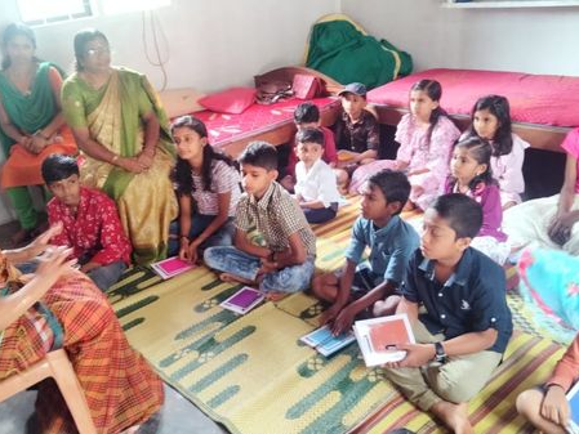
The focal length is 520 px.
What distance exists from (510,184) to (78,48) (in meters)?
2.64

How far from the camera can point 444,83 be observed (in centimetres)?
427

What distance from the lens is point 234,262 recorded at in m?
2.77

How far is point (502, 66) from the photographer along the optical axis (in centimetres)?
446

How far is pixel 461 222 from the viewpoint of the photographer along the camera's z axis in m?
1.76

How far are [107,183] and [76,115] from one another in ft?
1.37

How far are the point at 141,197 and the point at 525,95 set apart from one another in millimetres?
2700

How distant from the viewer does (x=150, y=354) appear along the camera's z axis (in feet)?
7.44

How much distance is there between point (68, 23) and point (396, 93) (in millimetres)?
2524

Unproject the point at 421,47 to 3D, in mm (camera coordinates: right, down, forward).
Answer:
(1207, -1568, 4872)

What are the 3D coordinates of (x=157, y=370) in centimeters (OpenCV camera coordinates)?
(-56, 65, 218)

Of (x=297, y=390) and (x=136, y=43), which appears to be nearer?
(x=297, y=390)

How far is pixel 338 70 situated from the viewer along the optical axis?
190 inches

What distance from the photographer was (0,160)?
3.64m

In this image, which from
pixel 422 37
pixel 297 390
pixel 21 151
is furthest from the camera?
pixel 422 37

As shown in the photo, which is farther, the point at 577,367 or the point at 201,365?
the point at 201,365

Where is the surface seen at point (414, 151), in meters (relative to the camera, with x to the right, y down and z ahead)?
(0.88, -0.46, 3.73)

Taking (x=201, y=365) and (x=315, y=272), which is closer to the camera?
(x=201, y=365)

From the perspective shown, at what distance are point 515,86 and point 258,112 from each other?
6.44 feet

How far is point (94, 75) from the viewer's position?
2902 mm

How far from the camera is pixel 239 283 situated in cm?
277

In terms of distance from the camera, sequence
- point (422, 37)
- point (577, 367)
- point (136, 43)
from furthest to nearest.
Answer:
point (422, 37), point (136, 43), point (577, 367)

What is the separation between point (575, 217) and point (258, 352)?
178cm
